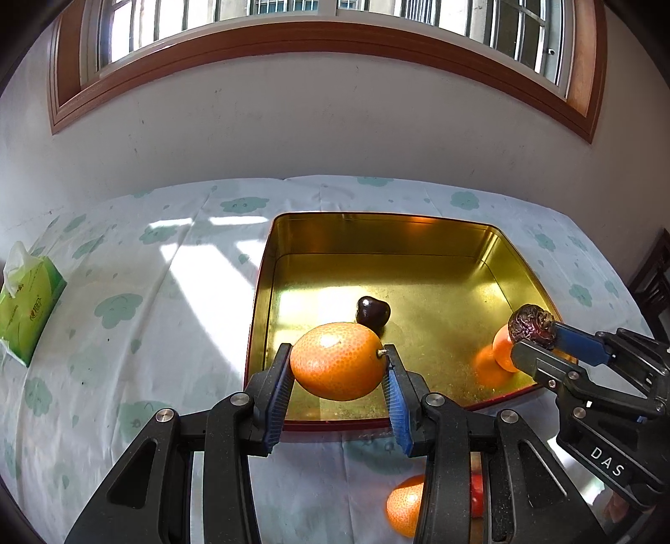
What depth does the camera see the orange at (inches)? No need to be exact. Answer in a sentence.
From the viewpoint of this photo, the orange is 7 inches away.
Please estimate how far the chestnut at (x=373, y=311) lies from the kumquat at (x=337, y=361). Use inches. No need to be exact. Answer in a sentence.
Measured in 3D, the distance from the chestnut to the kumquat is 4 inches.
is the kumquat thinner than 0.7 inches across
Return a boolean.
false
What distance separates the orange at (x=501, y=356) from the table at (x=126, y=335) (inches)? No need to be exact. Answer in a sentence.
The direct distance between the orange and the table works out to 13 inches.
